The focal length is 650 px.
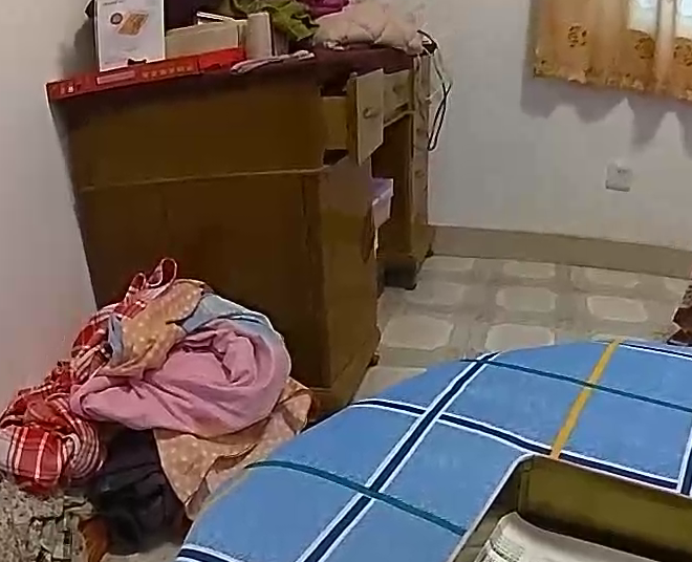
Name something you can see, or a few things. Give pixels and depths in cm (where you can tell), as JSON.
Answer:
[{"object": "wooden desk", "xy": [243, 212], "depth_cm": 124.4}, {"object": "pink tin", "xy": [663, 490]}, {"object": "blue checked cloth", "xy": [401, 474], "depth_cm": 33.2}]

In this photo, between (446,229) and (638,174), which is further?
(446,229)

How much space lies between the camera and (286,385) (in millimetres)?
1264

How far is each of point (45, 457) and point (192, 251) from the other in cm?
50.5

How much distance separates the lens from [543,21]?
1943 millimetres

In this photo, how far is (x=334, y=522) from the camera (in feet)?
0.984

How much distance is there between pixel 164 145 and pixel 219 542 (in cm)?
107.0

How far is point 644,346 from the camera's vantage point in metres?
0.448

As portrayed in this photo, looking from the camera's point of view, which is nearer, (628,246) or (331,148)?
(331,148)

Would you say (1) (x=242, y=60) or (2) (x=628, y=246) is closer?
(1) (x=242, y=60)

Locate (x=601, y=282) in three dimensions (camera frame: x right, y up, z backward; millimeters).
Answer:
(876, 20, -2133)

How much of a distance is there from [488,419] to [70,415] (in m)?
0.908

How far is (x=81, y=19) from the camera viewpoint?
1.266m

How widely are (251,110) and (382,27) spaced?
543 mm

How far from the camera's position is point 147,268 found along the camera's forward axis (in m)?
1.351

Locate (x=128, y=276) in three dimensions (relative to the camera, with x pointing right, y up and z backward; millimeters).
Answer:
(-477, 31, -1373)

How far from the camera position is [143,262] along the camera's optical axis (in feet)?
4.429

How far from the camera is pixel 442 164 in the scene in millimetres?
2298
